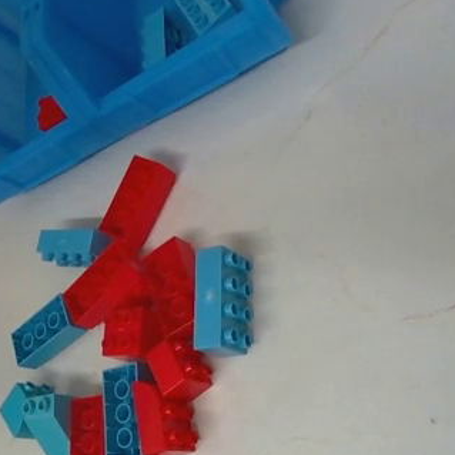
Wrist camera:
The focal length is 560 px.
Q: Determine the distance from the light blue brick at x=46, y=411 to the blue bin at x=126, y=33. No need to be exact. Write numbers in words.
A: twelve inches
